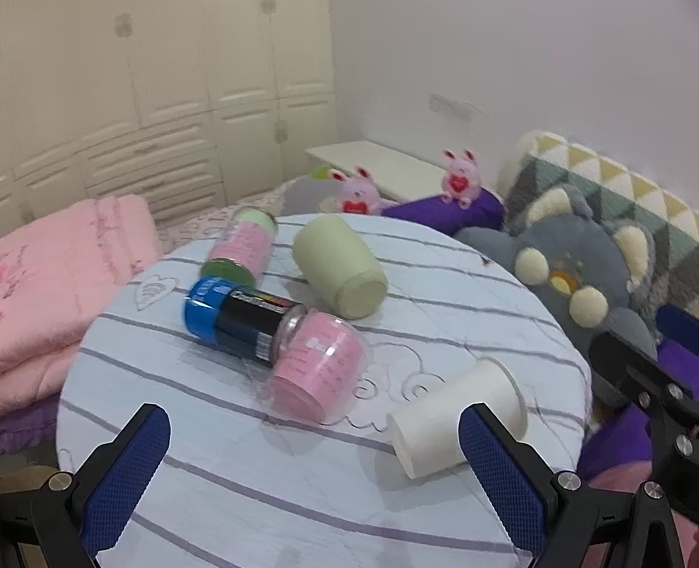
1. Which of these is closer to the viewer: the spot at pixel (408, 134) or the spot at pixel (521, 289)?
The spot at pixel (521, 289).
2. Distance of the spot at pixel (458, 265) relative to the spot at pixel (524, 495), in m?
0.403m.
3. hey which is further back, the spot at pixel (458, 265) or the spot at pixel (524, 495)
The spot at pixel (458, 265).
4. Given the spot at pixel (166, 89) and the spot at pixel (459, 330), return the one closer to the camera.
The spot at pixel (459, 330).
